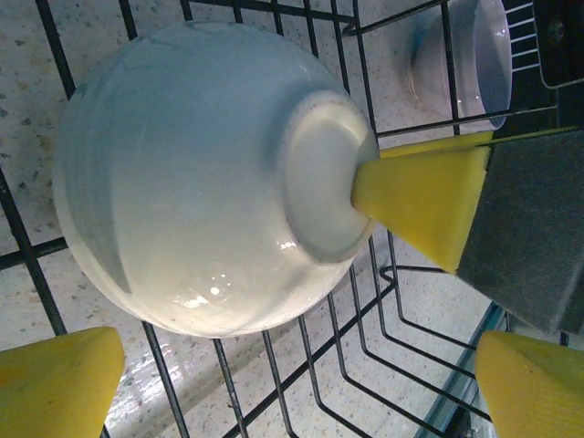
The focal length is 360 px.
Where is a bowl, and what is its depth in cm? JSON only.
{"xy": [192, 174], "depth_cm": 8.4}
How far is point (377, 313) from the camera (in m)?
0.294
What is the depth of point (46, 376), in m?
0.067
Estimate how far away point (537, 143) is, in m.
0.083
